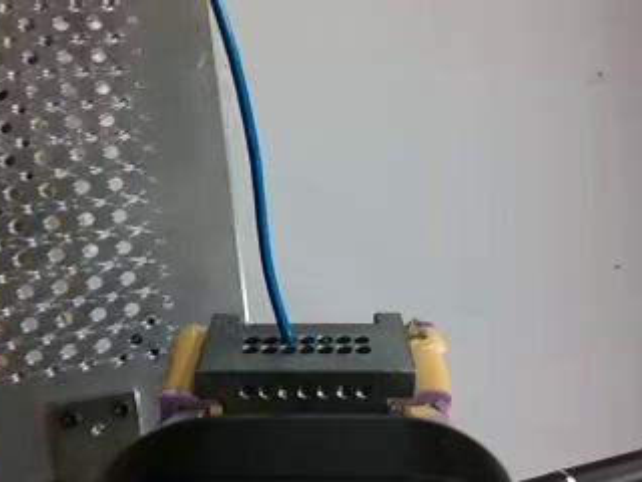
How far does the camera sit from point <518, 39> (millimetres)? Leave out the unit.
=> 471
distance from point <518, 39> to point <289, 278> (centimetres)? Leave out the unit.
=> 25.3
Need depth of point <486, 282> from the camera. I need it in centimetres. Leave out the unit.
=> 46.6
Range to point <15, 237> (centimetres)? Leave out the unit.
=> 36.2
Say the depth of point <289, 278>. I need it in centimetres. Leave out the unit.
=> 42.2
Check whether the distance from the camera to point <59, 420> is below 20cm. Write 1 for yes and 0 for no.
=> 0
